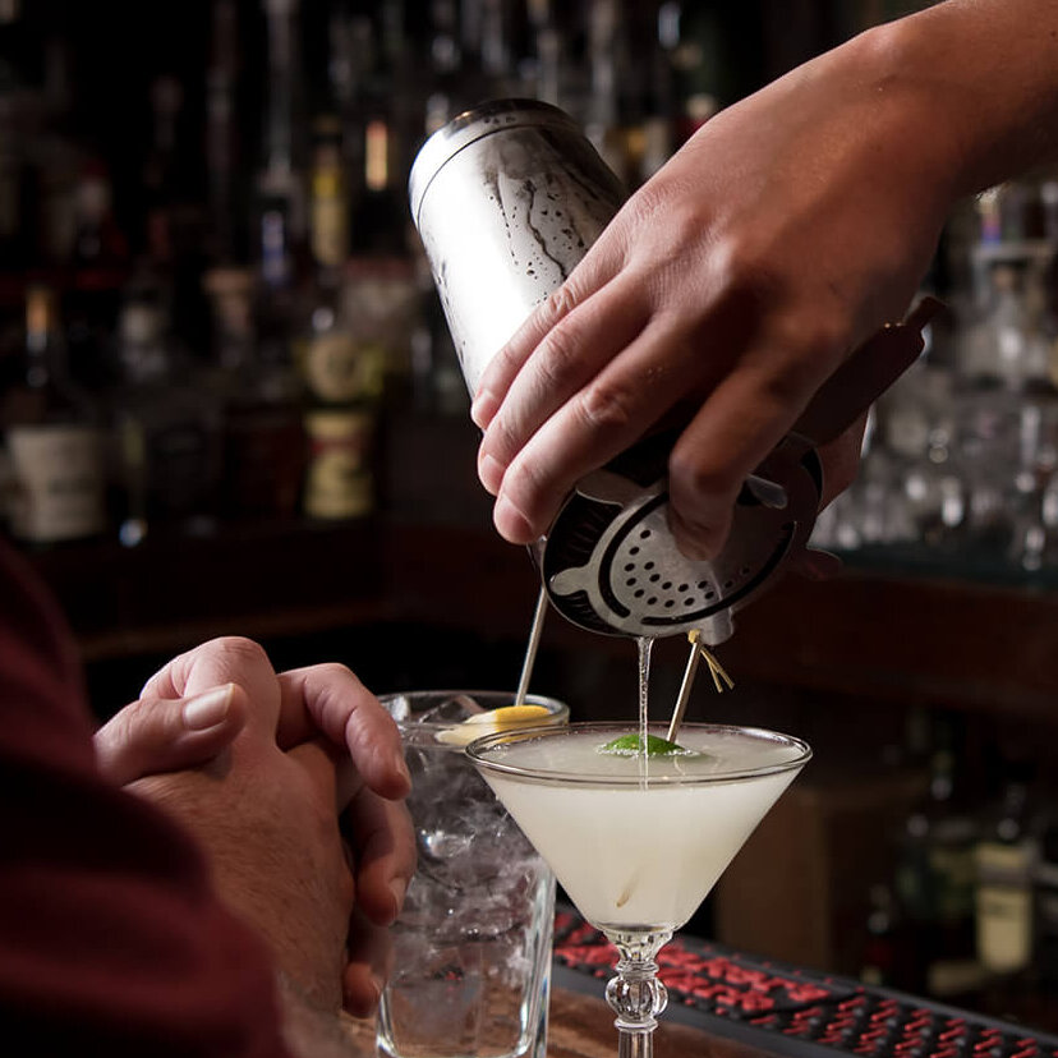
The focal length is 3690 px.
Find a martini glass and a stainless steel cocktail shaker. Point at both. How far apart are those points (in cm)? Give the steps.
Martini glass: at (638, 902), depth ≈ 123.8 cm
Stainless steel cocktail shaker: at (495, 280), depth ≈ 123.2 cm
Gap in the image plane ≈ 21.4 cm
Depth gap = 123.8 - 123.2 = 0.6 cm
Straight-line distance = sqrt(gap in the image plane^2 + depth gap^2) = sqrt(21.4^2 + 0.6^2) = 21.4 cm
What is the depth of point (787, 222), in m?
1.174
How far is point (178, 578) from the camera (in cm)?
252.0
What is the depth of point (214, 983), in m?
0.917
